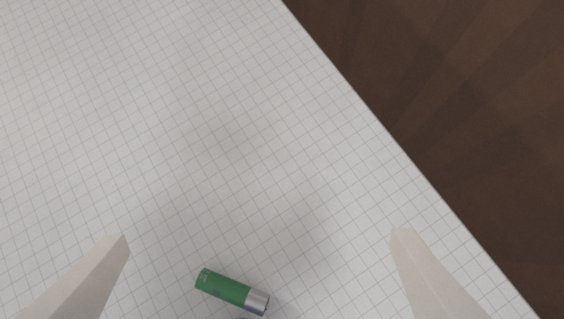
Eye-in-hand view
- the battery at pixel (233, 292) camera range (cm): 20
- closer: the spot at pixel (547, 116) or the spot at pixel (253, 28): spot at pixel (253, 28)
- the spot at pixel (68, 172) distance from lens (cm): 24
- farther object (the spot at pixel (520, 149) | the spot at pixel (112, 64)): spot at pixel (520, 149)
